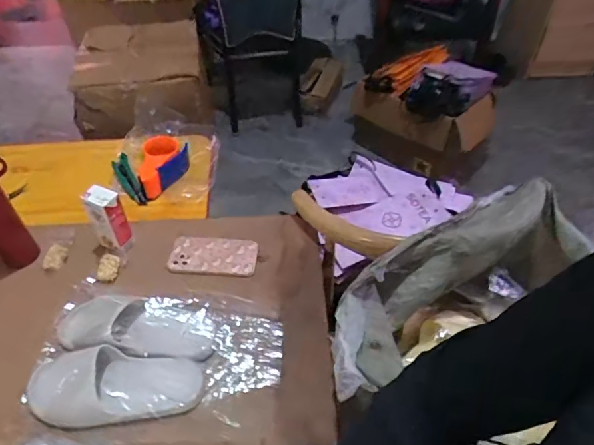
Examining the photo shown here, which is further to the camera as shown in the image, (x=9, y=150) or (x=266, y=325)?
(x=9, y=150)

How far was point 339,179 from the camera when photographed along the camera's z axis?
1.14 metres

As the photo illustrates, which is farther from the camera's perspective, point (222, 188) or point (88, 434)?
point (222, 188)

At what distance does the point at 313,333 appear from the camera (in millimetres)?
784

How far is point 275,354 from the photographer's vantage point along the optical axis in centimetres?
75.1

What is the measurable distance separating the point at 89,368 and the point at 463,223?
0.64m

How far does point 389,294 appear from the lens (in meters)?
0.79

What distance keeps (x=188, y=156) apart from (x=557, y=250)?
806 mm

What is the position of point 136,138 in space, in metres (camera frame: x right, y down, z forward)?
(-0.374, -0.195, 1.096)

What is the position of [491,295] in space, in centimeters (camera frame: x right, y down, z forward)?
(34.4, 12.9, 82.9)

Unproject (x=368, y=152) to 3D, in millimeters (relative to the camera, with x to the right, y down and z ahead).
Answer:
(298, -290, 1954)

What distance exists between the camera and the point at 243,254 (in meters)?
0.86

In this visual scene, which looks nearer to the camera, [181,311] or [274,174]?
[181,311]

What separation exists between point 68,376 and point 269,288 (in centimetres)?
33.2

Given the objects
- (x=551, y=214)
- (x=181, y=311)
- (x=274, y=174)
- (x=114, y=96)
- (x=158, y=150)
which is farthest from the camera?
(x=274, y=174)

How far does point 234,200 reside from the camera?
184.1 cm

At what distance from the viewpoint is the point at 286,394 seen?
704mm

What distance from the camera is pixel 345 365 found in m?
0.64

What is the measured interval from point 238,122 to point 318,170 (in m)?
0.42

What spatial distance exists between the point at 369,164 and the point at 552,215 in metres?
0.43

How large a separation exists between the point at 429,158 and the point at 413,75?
14.67 inches

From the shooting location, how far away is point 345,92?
2017mm

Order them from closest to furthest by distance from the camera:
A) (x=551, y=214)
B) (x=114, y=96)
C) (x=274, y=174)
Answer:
(x=551, y=214) → (x=114, y=96) → (x=274, y=174)
